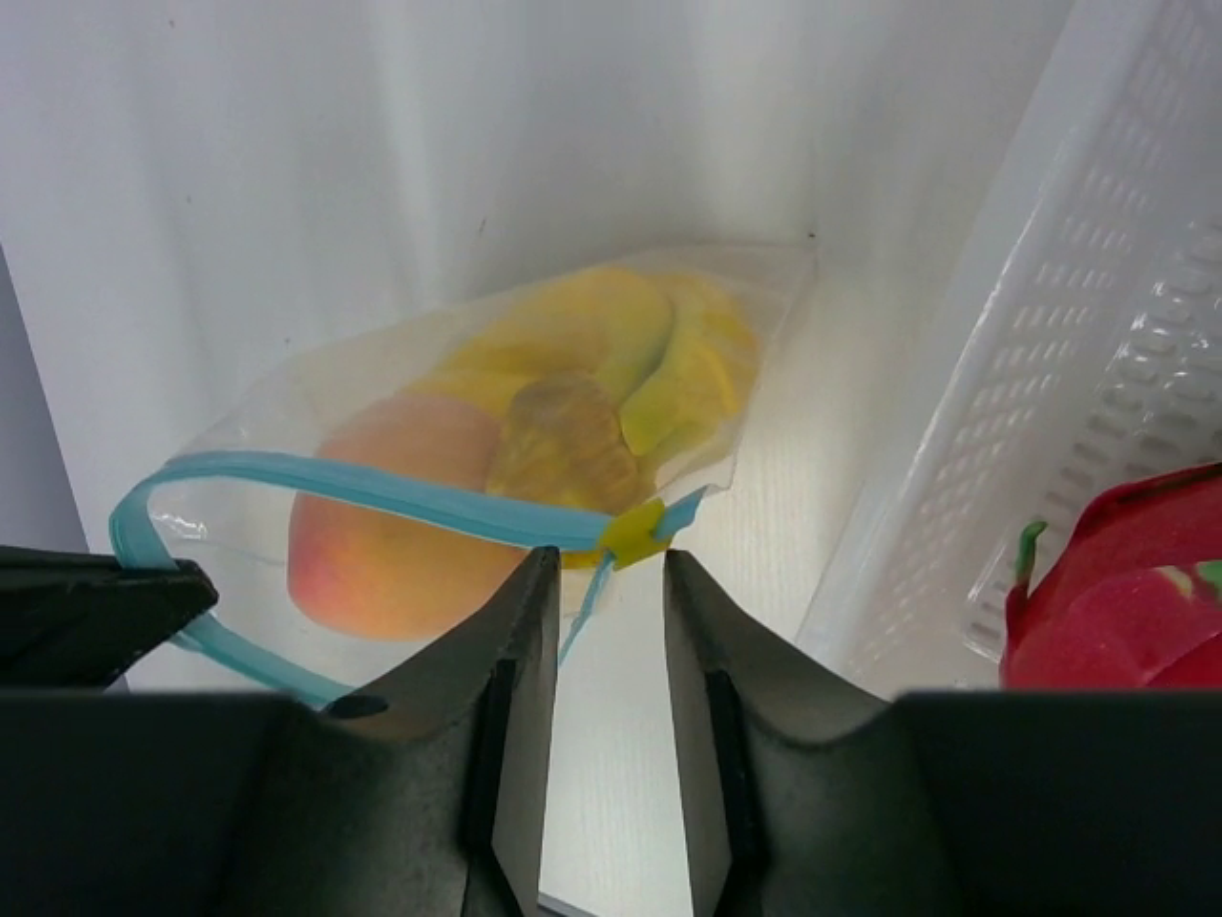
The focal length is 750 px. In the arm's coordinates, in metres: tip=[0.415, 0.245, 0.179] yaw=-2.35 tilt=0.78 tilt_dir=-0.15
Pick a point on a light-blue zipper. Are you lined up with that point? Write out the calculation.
Light-blue zipper: at (503, 520)
Going straight down, the gripper lands at: (833, 415)
Error right in the image ≈ -0.038 m
Error up in the image ≈ -0.003 m
Image right, in the arm's axes = (cos(yaw), sin(yaw)) = (cos(-2.35), sin(-2.35)) = (-0.703, -0.711)
Image up, in the arm's axes = (-sin(yaw), cos(yaw)) = (0.711, -0.703)
Move = error right × image right + error up × image up = -0.038 × (-0.703, -0.711) + (-0.003) × (0.711, -0.703) = (0.025, 0.029) m
New position = tip + move = (0.415, 0.245) + (0.025, 0.029) = (0.440, 0.274) m
Length of the move = √(0.025² + 0.029²) = 0.038 m
Lined up (within 0.02 m)? 0.038 ≥ 0.02, so no
